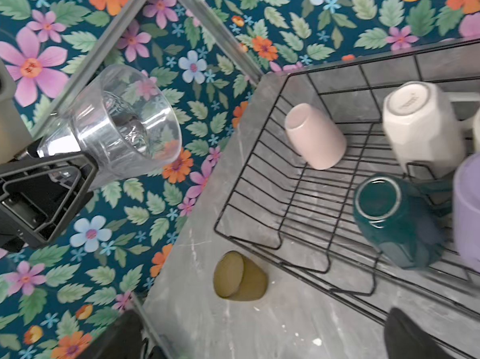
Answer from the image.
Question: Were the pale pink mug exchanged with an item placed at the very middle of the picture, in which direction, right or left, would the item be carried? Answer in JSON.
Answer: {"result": "right"}

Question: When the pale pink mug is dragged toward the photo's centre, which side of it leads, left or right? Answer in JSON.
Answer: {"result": "left"}

